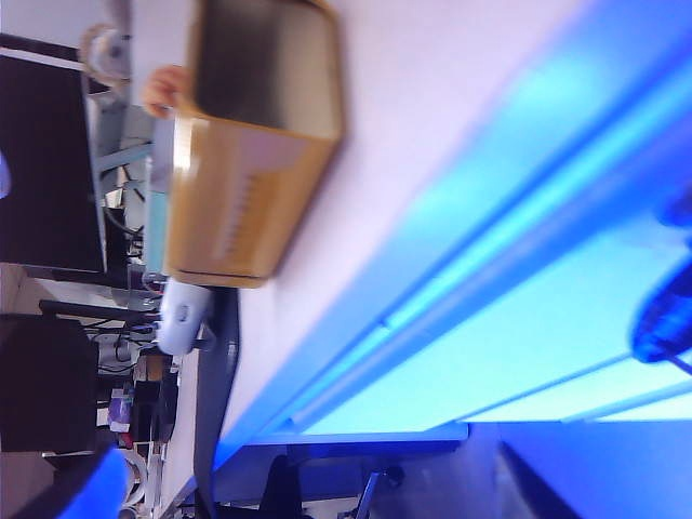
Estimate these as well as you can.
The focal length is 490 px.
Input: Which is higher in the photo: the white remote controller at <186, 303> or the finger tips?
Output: The white remote controller at <186, 303> is higher in the photo.
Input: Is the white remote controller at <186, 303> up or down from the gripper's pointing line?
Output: Move down.
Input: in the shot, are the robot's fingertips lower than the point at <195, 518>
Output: No.
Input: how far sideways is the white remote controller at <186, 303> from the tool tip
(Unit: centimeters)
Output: Approximately 15 centimeters left.
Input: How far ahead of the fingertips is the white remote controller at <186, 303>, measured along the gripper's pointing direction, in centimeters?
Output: Something like 30 centimeters.
